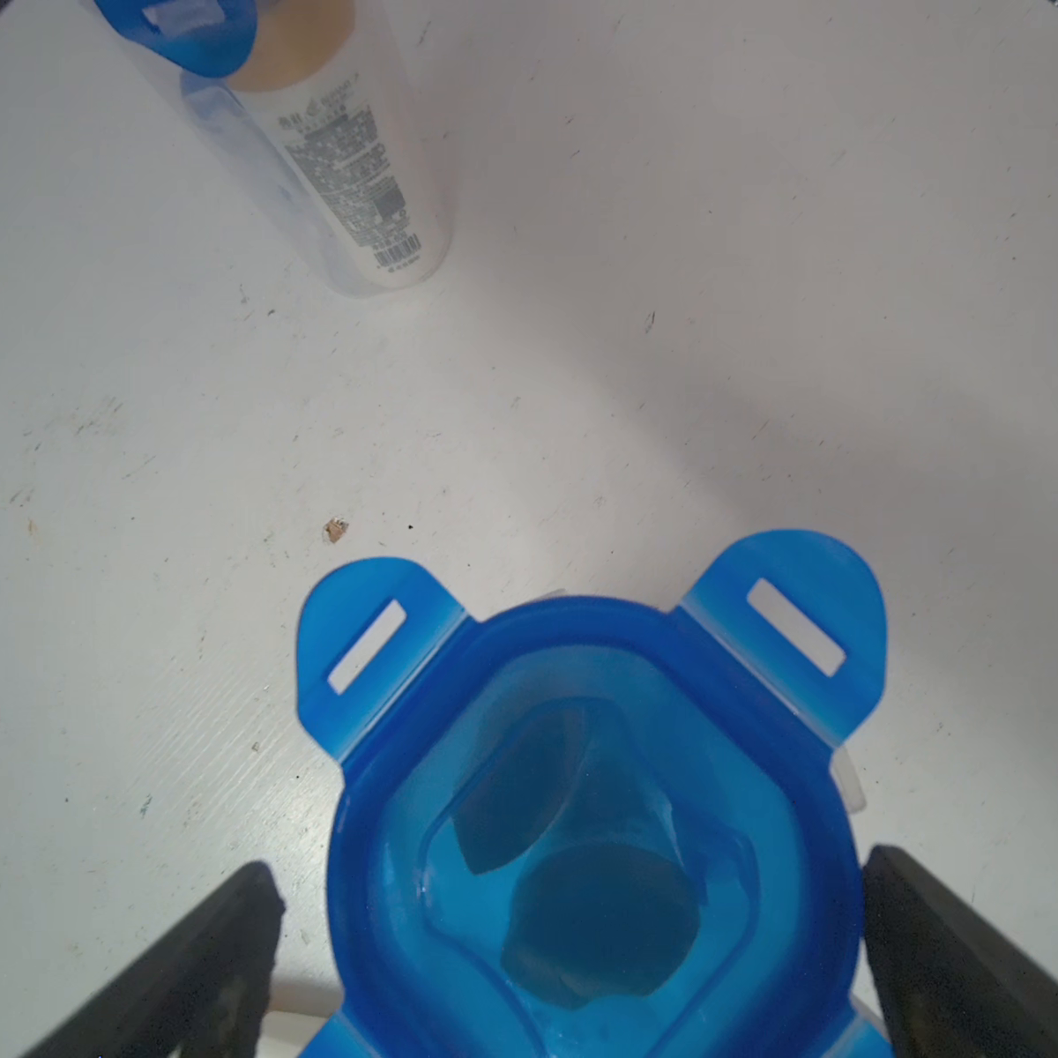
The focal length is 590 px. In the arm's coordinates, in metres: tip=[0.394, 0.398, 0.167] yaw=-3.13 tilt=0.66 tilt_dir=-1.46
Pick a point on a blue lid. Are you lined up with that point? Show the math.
Blue lid: pixel (202, 34)
Going straight down, the gripper lands at: (565, 762)
Error right in the picture ≈ -0.085 m
Error up in the picture ≈ 0.175 m
Picture right, in the arm's axes = (cos(yaw), sin(yaw)) = (cos(-3.13), sin(-3.13)) = (-1.000, -0.012)
Picture up, in the arm's axes = (-sin(yaw), cos(yaw)) = (0.012, -1.000)
Move = error right × picture right + error up × picture up = -0.085 × (-1.000, -0.012) + 0.175 × (0.012, -1.000) = (0.087, -0.174) m
New position = tip + move = (0.394, 0.398) + (0.087, -0.174) = (0.481, 0.224) m
Distance to move = √(0.087² + (-0.174)²) = 0.195 m
Lined up (within 0.02 m)? 0.195 ≥ 0.02, so no
